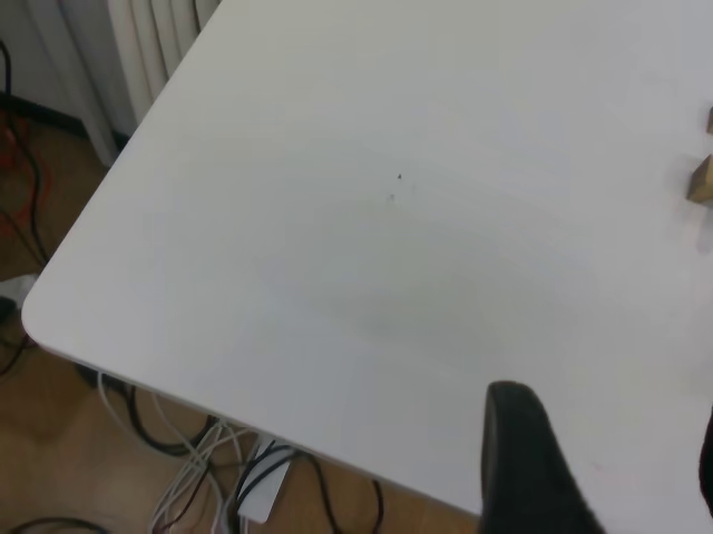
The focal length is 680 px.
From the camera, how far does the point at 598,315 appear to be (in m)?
0.534

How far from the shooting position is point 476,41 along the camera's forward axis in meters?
0.657

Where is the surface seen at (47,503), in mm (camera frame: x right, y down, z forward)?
(-687, 498, 1496)

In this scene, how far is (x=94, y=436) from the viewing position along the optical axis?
156.4 centimetres

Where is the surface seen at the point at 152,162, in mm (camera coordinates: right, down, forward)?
(-179, -95, 580)

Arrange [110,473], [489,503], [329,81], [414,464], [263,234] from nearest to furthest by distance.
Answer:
1. [489,503]
2. [414,464]
3. [263,234]
4. [329,81]
5. [110,473]

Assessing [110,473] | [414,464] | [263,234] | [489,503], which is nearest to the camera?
[489,503]

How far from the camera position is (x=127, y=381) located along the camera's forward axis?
49.9 centimetres

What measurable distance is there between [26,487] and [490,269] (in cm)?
136.1

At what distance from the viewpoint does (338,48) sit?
64.6 cm

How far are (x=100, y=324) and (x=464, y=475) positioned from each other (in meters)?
0.288

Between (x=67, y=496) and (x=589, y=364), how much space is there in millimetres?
1348

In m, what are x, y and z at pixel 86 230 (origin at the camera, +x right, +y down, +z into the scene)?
(-0.222, -0.035, 0.550)

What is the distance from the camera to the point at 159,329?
514mm

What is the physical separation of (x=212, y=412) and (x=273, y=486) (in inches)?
41.43

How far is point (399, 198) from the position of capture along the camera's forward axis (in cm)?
57.4

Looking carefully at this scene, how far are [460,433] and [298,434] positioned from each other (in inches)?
4.56

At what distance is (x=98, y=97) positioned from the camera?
5.199 feet

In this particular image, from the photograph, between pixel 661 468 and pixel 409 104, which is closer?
pixel 661 468

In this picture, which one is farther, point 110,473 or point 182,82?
point 110,473

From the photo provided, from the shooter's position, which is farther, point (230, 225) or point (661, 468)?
point (230, 225)

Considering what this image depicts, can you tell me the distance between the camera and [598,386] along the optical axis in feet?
1.667

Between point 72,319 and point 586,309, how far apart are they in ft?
1.286
